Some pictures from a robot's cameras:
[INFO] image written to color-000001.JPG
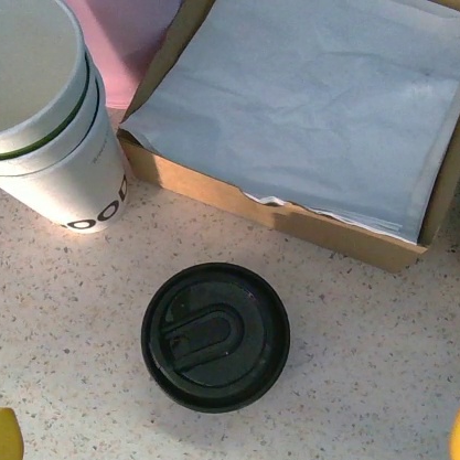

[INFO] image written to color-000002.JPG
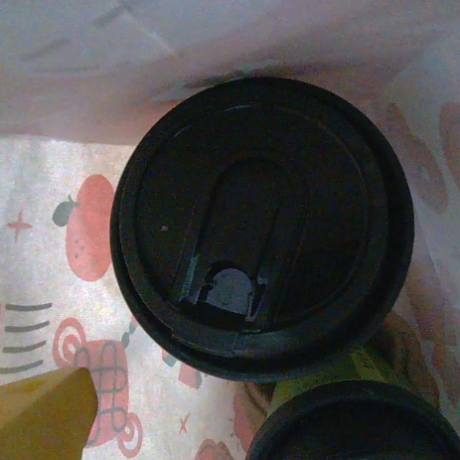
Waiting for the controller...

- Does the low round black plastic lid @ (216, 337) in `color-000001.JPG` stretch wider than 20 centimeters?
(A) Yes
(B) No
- (B)
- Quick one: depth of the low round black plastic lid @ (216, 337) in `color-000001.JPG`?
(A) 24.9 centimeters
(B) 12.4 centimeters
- (A)
